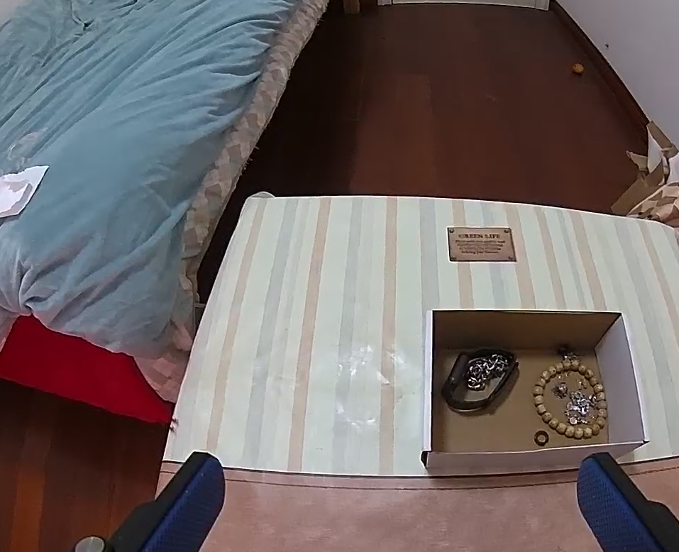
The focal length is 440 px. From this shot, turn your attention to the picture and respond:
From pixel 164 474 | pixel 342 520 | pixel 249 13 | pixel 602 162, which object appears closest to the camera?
pixel 342 520

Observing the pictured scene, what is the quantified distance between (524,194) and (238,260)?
0.901 meters

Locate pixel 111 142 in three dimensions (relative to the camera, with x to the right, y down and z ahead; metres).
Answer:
(-0.285, -0.171, 0.470)

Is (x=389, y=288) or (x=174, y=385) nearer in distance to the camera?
(x=389, y=288)

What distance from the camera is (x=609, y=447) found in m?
0.264

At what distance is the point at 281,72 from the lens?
33.21 inches

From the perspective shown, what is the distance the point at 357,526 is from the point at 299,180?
1077 mm

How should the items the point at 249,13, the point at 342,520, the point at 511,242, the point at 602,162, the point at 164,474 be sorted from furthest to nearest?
the point at 602,162 → the point at 249,13 → the point at 511,242 → the point at 164,474 → the point at 342,520

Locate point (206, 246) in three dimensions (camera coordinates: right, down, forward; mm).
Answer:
(-195, -46, 616)

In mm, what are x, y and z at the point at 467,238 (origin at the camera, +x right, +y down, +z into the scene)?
(144, -44, 478)

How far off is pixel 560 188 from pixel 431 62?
32.71 inches

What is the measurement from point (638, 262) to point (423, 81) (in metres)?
1.309

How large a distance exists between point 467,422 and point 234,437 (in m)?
0.220

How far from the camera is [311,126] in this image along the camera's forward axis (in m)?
1.425

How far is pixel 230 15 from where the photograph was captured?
2.385ft

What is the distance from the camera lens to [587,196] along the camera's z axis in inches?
43.00

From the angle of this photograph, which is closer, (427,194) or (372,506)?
(372,506)

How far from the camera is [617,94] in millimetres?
1340

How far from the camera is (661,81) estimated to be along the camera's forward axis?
1.018 m

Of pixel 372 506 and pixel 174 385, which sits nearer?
pixel 372 506

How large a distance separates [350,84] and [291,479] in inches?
59.57

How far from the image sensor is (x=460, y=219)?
1.627 feet

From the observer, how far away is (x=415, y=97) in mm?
1450
